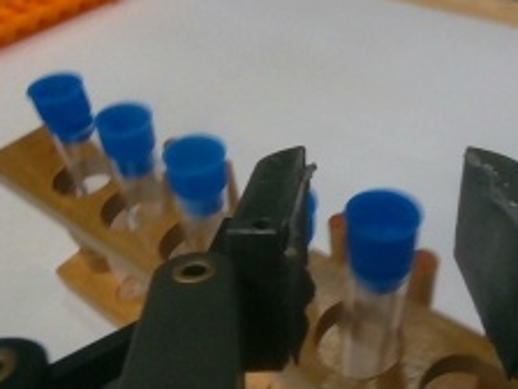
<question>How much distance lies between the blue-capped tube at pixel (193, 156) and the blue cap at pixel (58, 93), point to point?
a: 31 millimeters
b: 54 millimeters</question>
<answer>b</answer>
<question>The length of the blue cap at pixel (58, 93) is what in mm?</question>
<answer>23 millimeters</answer>
